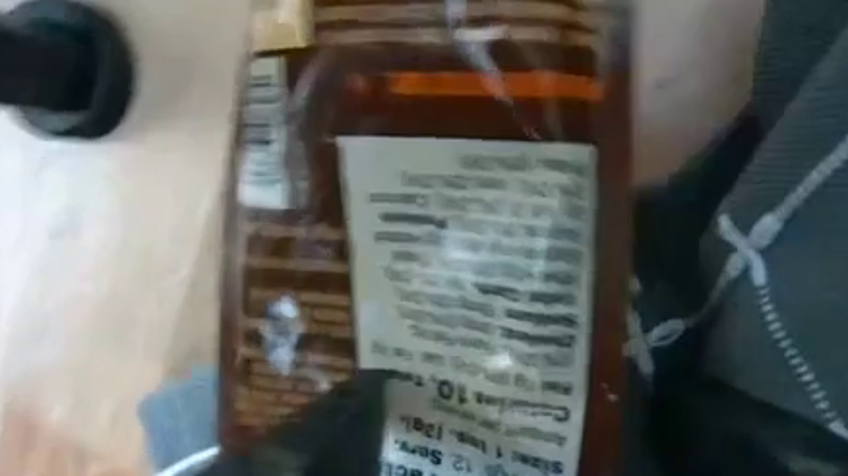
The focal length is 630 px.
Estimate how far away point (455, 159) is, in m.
0.10
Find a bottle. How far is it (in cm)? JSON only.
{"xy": [434, 221], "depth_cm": 10.0}
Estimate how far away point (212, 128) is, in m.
0.13
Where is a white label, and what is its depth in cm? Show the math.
Position in the image: (461, 298)
Edges: (357, 337), (589, 345)
Size in the image = √((589 - 357)² + (345 - 337)²) = 232 px
Actual size ≈ 3.9 cm
Depth = focal length · actual size / size in the image = 630 · 3.9 / 232 = 10.6 cm
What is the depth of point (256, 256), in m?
0.11
